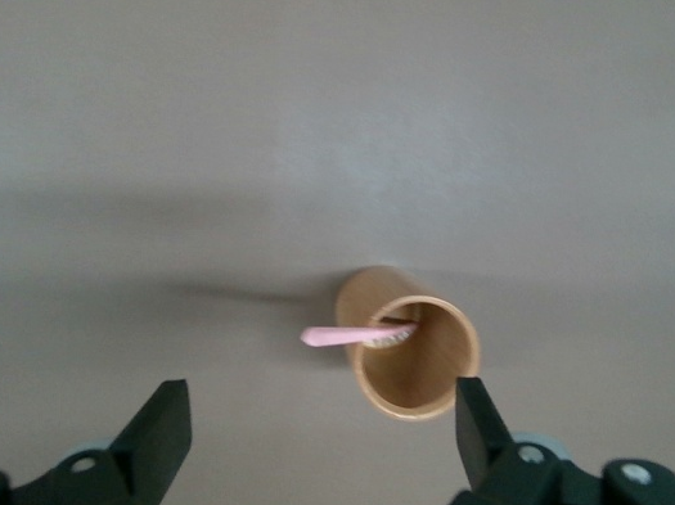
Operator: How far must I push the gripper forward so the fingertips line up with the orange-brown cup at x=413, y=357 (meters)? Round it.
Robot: Approx. 0.22 meters
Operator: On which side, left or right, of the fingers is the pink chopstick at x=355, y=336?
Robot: Right
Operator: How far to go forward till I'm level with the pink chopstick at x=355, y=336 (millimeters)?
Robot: Approx. 116 millimeters
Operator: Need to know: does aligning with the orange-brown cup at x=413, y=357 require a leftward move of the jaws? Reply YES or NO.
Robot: NO
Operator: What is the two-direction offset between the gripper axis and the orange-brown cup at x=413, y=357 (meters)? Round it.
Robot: 0.06 meters to the right; 0.08 meters down
